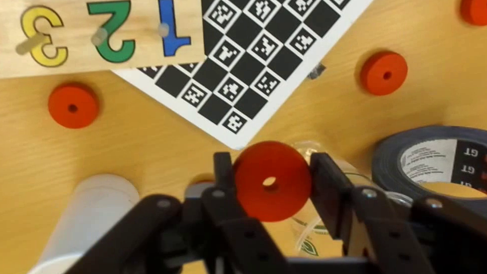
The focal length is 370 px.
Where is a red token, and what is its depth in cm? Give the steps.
Pixel: (273, 204)
Edges: (269, 141), (277, 221)
Size in the image = √((277 - 269)² + (221 - 141)²) = 80 px
Physical size ≈ 3.7 cm
Depth = focal length · physical size / size in the image = 370 · 3.7 / 80 = 17.1 cm
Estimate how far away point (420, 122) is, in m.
0.34
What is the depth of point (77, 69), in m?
0.26
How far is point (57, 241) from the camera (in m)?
0.24
